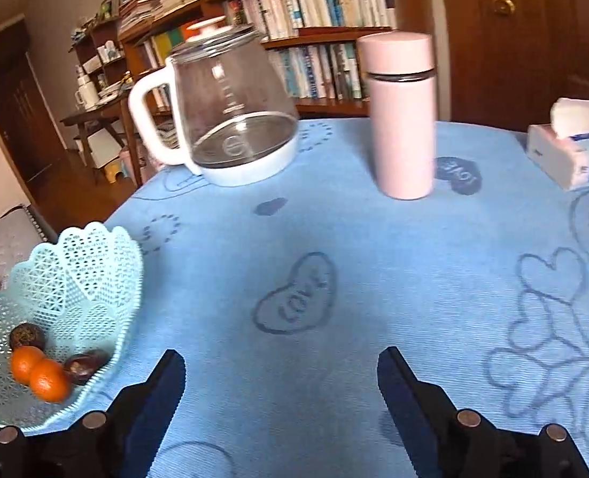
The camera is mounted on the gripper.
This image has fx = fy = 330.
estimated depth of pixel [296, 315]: 24.0 centimeters
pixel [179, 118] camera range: 37.9 centimeters
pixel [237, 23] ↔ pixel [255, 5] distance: 13.0 centimeters
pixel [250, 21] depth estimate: 109.0 centimeters
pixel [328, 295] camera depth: 24.9 centimeters
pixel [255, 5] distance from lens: 102.8 centimeters
